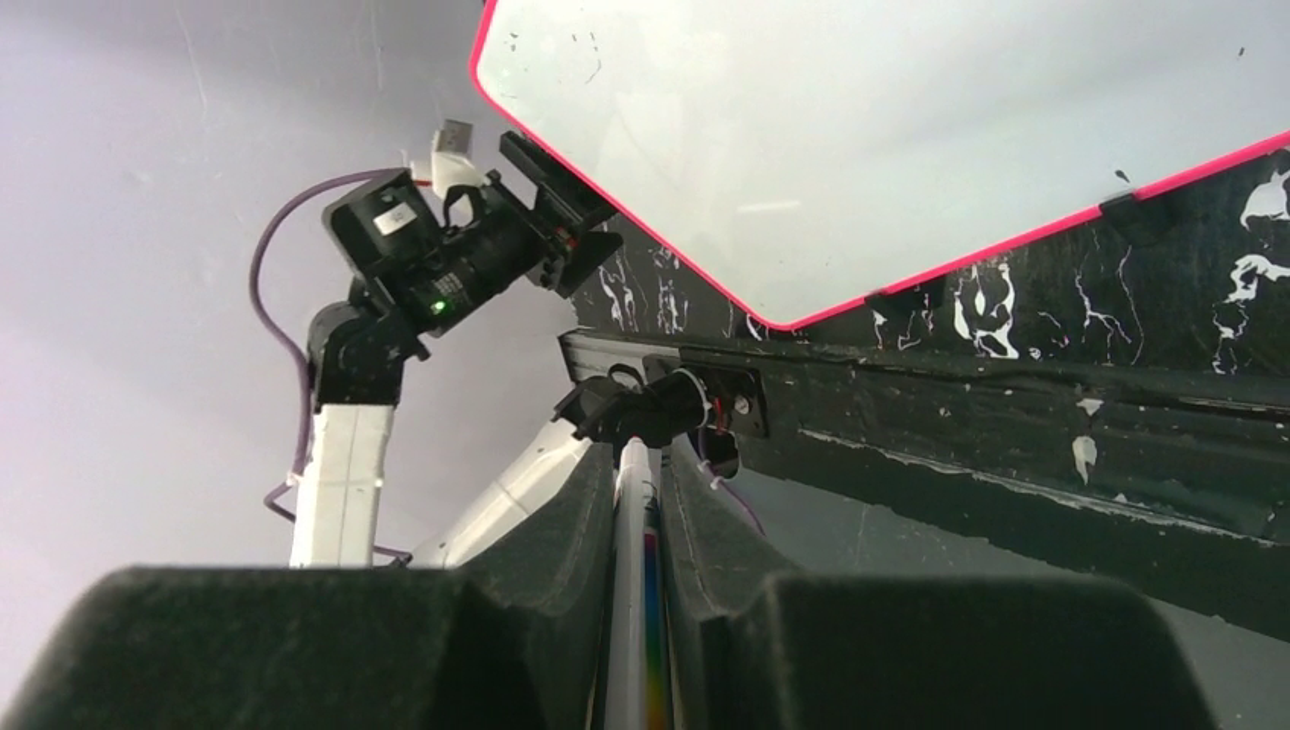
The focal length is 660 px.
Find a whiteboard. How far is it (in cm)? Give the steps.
Pixel: (840, 143)
Edges: (566, 164), (1231, 164)
Span in the image = 1231 - 566 = 665 px
Physical span ≈ 36.7 cm
Depth = focal length × physical span / span in the image = 660 × 36.7 / 665 = 36.4 cm
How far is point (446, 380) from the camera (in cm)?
88.4
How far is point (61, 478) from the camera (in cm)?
68.4
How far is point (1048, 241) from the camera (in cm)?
35.1
